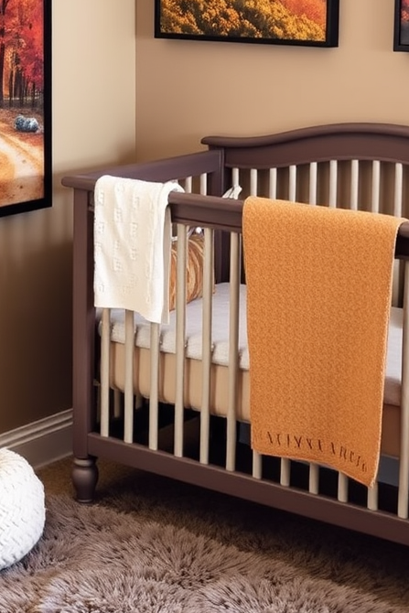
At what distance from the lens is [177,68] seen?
140 inches

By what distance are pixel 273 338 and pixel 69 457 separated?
1.03 meters

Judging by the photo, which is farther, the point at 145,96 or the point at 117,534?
the point at 145,96

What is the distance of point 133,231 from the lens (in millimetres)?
2931

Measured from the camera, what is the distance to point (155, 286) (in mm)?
2914

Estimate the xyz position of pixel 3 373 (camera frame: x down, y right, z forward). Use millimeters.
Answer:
(167, -505, 3360)

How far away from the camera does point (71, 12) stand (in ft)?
11.0

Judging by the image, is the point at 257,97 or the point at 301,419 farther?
the point at 257,97

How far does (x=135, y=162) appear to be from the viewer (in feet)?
12.1

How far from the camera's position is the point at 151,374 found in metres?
3.01

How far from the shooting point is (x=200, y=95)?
3.52 meters

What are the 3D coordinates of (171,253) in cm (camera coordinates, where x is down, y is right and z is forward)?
(-12, -7, 299)

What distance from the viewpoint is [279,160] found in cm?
334

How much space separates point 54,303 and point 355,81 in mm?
972

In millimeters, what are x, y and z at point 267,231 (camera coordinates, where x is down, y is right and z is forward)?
(-152, 129, 2702)

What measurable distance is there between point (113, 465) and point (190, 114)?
95 centimetres

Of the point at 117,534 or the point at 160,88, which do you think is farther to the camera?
the point at 160,88

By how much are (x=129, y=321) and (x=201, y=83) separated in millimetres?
821

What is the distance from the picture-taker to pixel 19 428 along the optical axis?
344 cm

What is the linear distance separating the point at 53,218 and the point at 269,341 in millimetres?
895

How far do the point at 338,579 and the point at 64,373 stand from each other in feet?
3.49
